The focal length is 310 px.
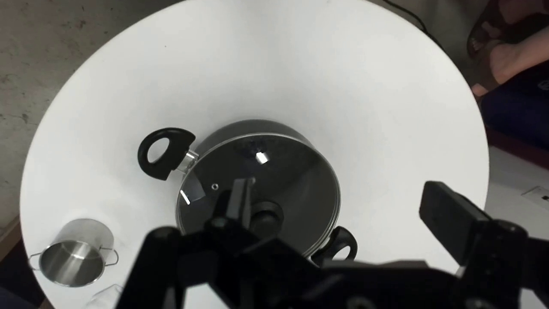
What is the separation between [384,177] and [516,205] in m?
0.81

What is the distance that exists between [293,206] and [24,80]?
117.3cm

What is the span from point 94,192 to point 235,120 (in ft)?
0.88

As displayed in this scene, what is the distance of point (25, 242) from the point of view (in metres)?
0.55

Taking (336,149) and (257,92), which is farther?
(336,149)

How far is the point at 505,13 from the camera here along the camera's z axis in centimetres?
117.1

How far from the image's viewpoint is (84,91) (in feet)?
1.55

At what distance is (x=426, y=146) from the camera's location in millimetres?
594

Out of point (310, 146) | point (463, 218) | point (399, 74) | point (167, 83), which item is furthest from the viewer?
point (399, 74)

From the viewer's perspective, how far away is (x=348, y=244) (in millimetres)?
509

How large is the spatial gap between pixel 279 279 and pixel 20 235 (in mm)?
1160

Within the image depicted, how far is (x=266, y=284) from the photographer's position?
0.287ft

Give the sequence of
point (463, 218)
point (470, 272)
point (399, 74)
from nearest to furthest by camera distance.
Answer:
point (470, 272) < point (463, 218) < point (399, 74)

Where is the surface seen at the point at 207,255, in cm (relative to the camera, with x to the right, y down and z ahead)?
(-2.4, 3.6, 11.1)

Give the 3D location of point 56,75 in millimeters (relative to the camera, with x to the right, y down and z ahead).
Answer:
(-797, -290, 1151)

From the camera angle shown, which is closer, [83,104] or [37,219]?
[83,104]

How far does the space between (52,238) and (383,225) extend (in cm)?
62.3

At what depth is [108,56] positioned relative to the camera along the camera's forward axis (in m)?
0.46

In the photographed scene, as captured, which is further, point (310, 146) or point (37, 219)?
point (37, 219)

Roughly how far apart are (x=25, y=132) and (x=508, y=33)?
1836mm

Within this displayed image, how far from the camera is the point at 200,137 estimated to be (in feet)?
1.73

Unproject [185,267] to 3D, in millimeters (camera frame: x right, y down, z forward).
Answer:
(-30, 39, 108)

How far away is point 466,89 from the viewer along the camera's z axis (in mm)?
561
